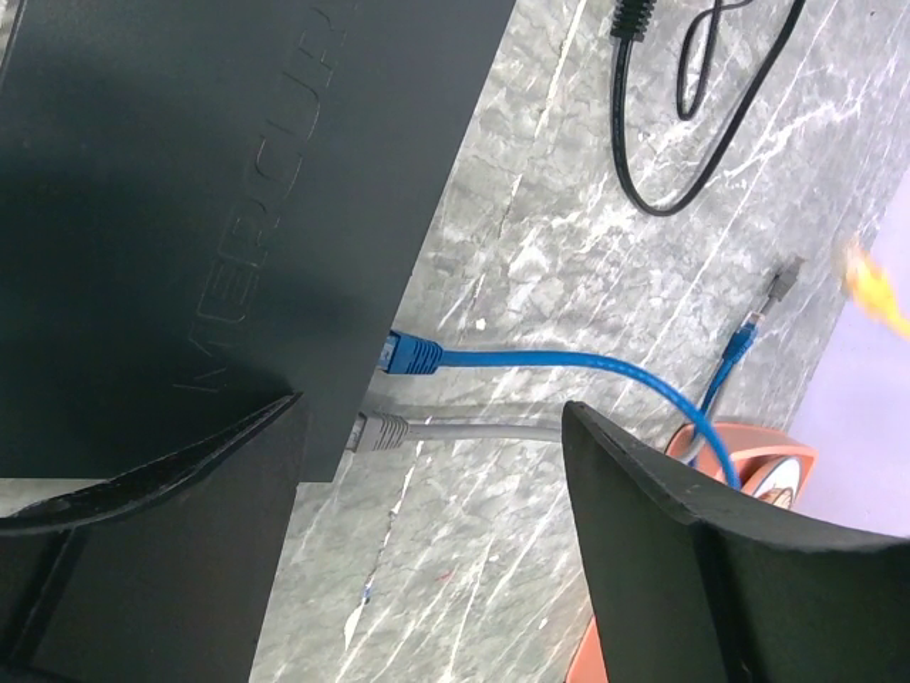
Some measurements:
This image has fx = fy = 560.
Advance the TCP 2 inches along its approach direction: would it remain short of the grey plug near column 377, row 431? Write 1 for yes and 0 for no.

0

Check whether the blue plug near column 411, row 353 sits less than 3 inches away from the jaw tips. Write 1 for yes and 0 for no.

1

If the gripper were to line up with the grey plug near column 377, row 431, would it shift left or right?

Left.

